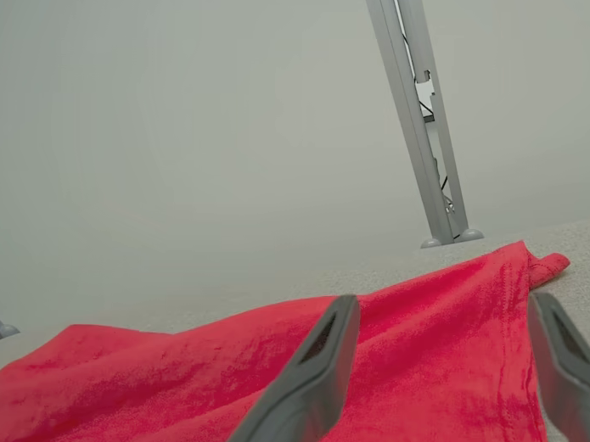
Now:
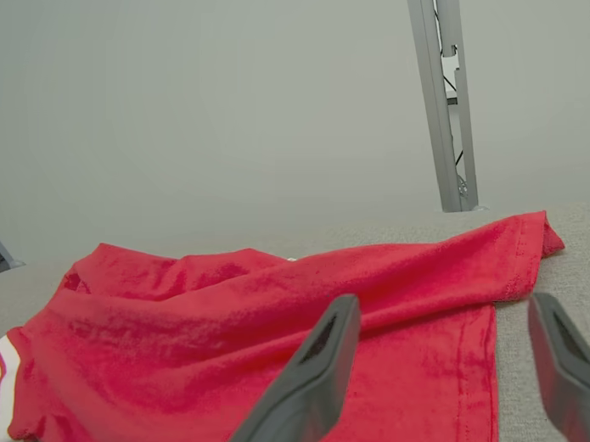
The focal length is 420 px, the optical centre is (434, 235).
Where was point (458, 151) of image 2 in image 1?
[443, 175]
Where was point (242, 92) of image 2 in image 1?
[215, 135]
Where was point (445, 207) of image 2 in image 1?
[433, 232]
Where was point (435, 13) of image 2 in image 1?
[403, 37]
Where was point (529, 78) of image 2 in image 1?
[507, 95]
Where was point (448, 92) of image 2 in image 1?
[425, 115]
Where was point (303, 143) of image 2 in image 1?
[282, 182]
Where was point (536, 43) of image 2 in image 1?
[512, 59]
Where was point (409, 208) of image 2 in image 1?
[398, 237]
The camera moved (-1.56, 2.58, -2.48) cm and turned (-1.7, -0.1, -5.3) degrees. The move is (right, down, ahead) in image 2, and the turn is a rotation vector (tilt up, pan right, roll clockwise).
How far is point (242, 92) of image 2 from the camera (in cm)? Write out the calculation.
In image 1: (215, 135)
Lens distortion: small
With the camera's turn undone = (215, 135) rotated by (1.7, 0.1, 5.3) degrees = (225, 102)
Disparity in x = 225 - 242 = -17 px
Pixels from centre = 225 - 434 = -209 px
Depth = (focal length * move right - pixels from centre * move ahead) / disparity = (420 * (-1.56) - (-209) * (-2.48)) / (-17) = (-655.2 - 518.32) / (-17) = -1173.52 / (-17) = 69.0 cm
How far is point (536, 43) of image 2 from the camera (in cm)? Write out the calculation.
In image 1: (512, 59)
Lens distortion: small
With the camera's turn undone = (512, 59) rotated by (1.7, 0.1, 5.3) degrees = (530, 52)
Disparity in y = 52 - 43 = 9 px, too small to triangulate
Estimated depth ~ 60.7 cm
